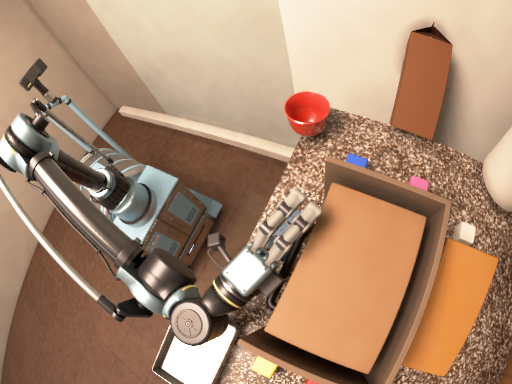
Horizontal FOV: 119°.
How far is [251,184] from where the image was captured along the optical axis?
1.663 metres

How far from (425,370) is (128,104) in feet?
9.344

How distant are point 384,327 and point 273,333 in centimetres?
15.0

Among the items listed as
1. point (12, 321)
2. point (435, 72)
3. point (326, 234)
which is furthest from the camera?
point (12, 321)

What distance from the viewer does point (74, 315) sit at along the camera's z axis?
5.025 feet

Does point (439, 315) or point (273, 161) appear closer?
point (439, 315)

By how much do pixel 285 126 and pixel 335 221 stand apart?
3.862 feet

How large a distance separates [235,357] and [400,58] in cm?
93.9

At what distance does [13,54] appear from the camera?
1.166m

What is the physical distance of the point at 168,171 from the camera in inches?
74.16

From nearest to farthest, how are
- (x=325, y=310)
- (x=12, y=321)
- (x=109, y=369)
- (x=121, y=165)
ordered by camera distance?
1. (x=325, y=310)
2. (x=121, y=165)
3. (x=109, y=369)
4. (x=12, y=321)

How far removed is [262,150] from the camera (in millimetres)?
1688

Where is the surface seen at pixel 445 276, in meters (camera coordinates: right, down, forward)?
(0.318, 0.142, 0.314)

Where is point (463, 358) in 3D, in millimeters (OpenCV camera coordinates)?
(448, 360, 311)

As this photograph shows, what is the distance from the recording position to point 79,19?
1.160 meters

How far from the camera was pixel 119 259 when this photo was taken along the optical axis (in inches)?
14.29

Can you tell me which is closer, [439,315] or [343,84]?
[439,315]

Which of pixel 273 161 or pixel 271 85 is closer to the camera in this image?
pixel 271 85

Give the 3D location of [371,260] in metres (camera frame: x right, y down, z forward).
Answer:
(0.158, 0.094, 0.304)

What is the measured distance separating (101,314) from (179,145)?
5.005 feet

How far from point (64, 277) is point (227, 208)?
1722mm

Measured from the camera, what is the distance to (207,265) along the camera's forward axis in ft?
4.900

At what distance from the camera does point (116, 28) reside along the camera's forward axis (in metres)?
1.158
